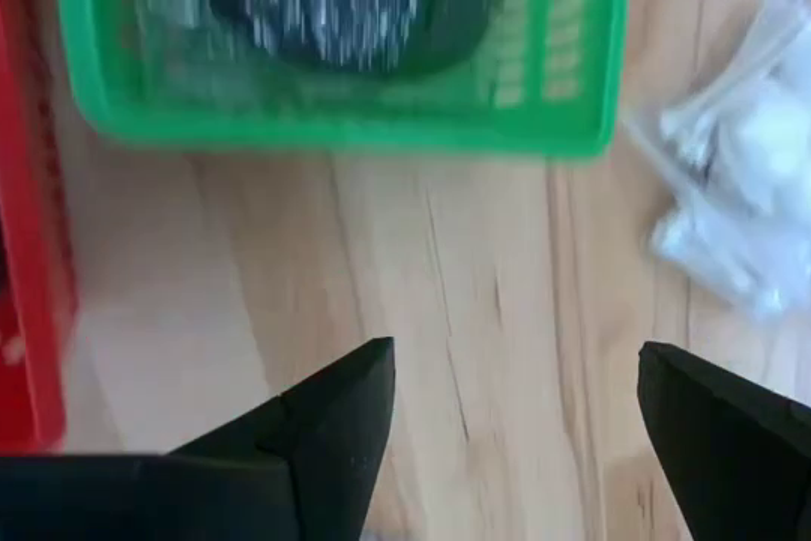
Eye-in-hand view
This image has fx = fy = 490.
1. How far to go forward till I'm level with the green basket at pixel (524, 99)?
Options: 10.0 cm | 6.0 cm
6.0 cm
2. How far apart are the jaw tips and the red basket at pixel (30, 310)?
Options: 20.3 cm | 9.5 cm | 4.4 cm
9.5 cm
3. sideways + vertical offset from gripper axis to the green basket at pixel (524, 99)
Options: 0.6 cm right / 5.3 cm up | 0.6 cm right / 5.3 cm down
0.6 cm right / 5.3 cm up
